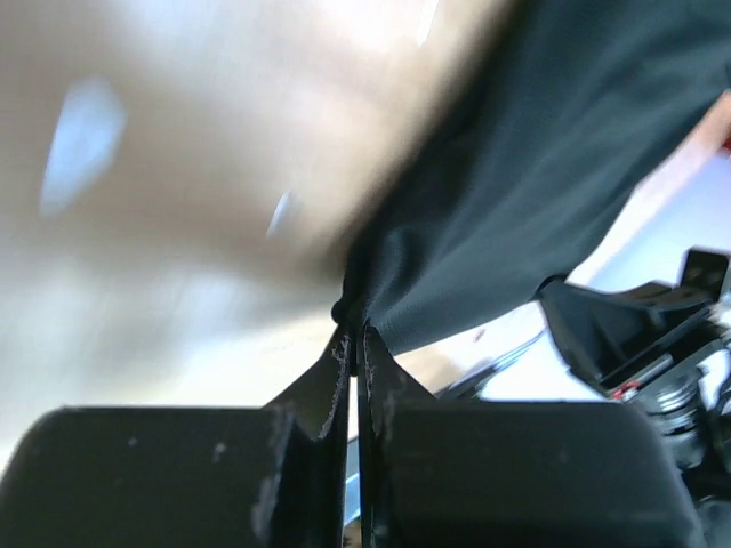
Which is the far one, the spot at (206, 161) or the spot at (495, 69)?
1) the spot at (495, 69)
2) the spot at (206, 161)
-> 1
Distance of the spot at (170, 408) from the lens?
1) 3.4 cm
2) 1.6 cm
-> 1
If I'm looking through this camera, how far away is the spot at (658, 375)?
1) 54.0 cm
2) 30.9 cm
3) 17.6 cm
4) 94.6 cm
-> 2
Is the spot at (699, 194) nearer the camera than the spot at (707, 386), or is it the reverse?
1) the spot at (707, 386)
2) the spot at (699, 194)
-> 1
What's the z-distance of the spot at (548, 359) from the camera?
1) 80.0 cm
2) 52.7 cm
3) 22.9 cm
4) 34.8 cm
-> 1
